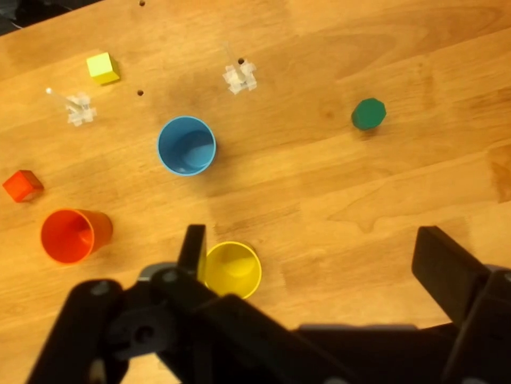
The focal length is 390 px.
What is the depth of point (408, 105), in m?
0.554
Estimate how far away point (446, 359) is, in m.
0.077
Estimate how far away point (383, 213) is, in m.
0.562
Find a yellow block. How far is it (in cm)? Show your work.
Pixel: (102, 65)
Edge pixels: (89, 73), (117, 64)
Size in pixels = sqrt((117 - 89)^2 + (73 - 64)^2) = 29 px
True size: about 4.2 cm
Distance = focal length * true size / size in pixels = 390 * 4.2 / 29 = 56.5 cm
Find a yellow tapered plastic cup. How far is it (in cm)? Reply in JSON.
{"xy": [232, 271], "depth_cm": 58.8}
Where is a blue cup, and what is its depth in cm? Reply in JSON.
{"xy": [185, 144], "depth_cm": 58.2}
